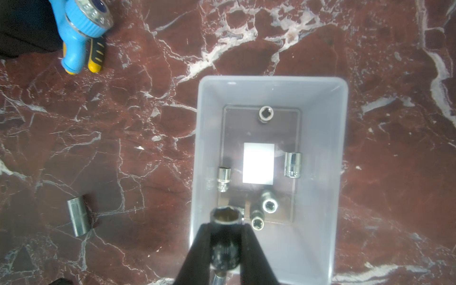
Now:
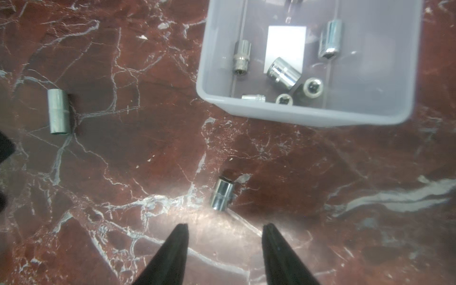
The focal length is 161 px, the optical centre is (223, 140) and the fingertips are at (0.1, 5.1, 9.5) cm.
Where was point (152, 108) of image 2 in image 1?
[155, 208]
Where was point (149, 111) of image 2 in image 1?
[152, 211]
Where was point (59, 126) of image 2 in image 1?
[81, 231]
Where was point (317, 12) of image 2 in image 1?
[282, 130]
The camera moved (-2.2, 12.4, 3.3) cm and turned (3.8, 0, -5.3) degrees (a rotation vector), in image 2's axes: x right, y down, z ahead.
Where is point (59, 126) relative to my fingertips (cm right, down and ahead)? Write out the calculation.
Match in image 1: (81, 231)
Lens distortion: small, but non-square pixels can throw off triangulation
Estimated depth ≈ 17.9 cm
Right of the camera ≈ -18.3 cm
Down from the camera ≈ -1.4 cm
Offset = (right, down, depth) - fingertips = (-18.3, -1.4, 17.9) - (0.1, 5.1, 9.5) = (-18.4, -6.5, 8.4) cm
Is that point where the fingertips would close? no
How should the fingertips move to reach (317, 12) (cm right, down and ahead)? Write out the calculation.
Match in image 1: (282, 130)
Lens distortion: small
With the camera's turn undone = (282, 130) rotated by (-3.8, 0, 5.3) degrees = (282, 146)
Parallax in y = 146 - 12 = 134 px
Pixels from centre = 146 - 140 = 6 px
Depth = (focal length · move down - pixels from centre · move ahead) / parallax = (161 · 12.4 - 6 · 3.3) / 134 = (1996.4 - 19.8) / 134 = 1976.6 / 134 = 14.8 cm
Right of the camera ≈ 8.7 cm
Down from the camera ≈ -11.1 cm
Offset = (right, down, depth) - fingertips = (8.7, -11.1, 14.8) - (0.1, 5.1, 9.5) = (8.6, -16.2, 5.3) cm
Is that point where the fingertips would close? no
